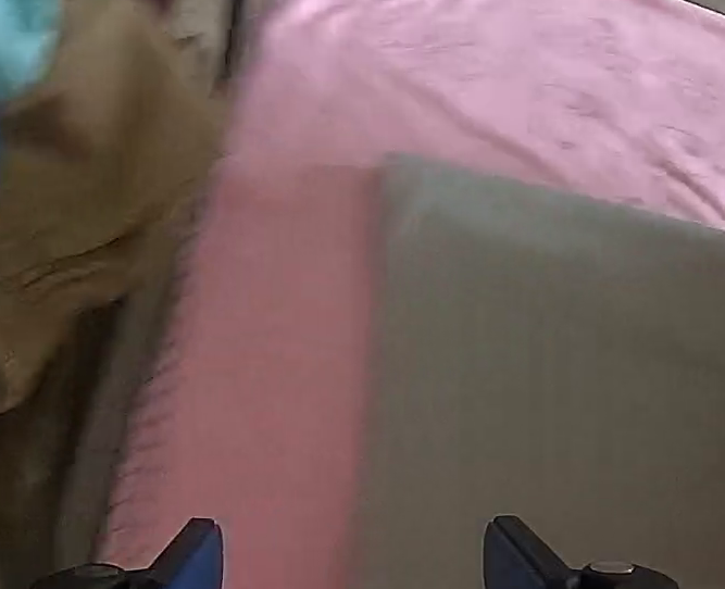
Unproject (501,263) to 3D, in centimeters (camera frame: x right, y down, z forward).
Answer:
(6.3, -1.4, 36.1)

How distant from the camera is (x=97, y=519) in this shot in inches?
11.15

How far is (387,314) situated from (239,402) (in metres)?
0.072

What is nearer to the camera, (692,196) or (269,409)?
(269,409)

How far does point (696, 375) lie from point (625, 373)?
0.039 metres

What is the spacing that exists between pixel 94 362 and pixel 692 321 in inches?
10.74

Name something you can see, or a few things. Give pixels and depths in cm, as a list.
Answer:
- pink cover [527, 57]: 49.5 cm

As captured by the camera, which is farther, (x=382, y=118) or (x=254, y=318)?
(x=382, y=118)

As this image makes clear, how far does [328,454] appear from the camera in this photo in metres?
0.292

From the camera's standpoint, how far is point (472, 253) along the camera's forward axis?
361 millimetres

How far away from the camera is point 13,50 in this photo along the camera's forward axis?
0.743 feet

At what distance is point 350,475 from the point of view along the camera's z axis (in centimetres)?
28.8

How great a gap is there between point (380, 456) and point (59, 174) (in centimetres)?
15.9

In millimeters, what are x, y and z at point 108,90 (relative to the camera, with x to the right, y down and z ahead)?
(-102, -83, 306)

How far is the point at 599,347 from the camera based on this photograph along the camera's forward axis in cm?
34.4

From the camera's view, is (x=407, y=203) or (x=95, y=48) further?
(x=407, y=203)

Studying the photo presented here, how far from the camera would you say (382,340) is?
0.323m

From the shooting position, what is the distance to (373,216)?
374mm
